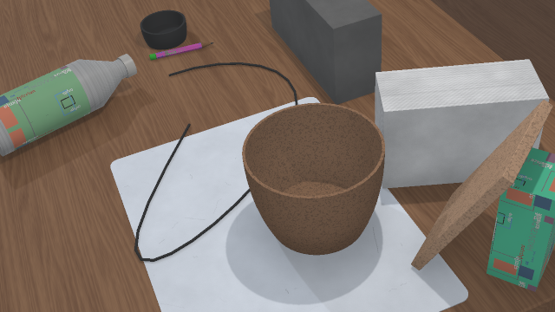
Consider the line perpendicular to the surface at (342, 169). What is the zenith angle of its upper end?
~74°
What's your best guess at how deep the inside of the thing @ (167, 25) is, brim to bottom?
~22 mm
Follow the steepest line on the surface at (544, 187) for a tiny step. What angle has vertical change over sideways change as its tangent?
~0°
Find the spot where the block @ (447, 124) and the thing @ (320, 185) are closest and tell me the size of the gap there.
~13 mm
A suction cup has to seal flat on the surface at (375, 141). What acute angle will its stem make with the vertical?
~88°
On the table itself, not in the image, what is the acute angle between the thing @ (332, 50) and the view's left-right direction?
~67°
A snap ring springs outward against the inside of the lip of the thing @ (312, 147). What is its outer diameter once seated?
~135 mm
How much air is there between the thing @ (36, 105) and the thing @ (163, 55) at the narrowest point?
~53 mm
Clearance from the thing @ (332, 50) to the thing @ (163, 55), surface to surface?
~93 mm
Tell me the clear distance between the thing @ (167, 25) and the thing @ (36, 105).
~74 mm
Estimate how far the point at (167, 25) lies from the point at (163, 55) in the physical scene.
~78 mm
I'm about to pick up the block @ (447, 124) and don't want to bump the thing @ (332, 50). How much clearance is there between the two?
~96 mm
